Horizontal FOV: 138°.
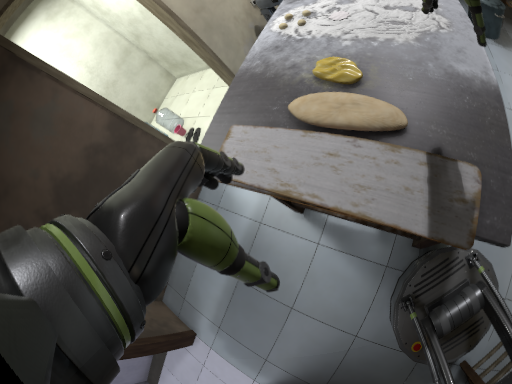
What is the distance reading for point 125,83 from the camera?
2294mm

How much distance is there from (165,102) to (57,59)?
1.776 metres

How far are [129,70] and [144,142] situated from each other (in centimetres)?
201.2

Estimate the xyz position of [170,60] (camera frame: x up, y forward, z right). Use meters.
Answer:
(1.865, 2.448, -1.213)

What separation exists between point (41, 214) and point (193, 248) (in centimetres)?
135.3

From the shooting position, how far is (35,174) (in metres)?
0.699

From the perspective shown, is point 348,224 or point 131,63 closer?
point 348,224

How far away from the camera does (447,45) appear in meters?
0.303

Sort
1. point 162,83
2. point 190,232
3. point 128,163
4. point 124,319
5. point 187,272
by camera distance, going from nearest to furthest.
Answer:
point 124,319 < point 190,232 < point 128,163 < point 187,272 < point 162,83

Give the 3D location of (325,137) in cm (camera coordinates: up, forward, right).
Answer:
(11.1, 40.7, 14.1)

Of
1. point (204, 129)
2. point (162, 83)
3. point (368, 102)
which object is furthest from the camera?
point (162, 83)

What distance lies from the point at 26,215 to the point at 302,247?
5.309 feet

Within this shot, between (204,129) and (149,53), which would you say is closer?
(204,129)

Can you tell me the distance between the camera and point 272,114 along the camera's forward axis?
0.525 meters

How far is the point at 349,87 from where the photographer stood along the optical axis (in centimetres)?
43.1

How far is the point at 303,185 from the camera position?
401mm

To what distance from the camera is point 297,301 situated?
1.066 metres

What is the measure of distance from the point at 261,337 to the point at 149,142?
56.47 inches

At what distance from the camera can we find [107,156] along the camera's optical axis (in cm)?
105.3

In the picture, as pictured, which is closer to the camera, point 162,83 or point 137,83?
point 137,83

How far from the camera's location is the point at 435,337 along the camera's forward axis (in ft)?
1.330

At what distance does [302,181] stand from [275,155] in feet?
0.302

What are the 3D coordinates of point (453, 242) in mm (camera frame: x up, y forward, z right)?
(-80, 227, 314)
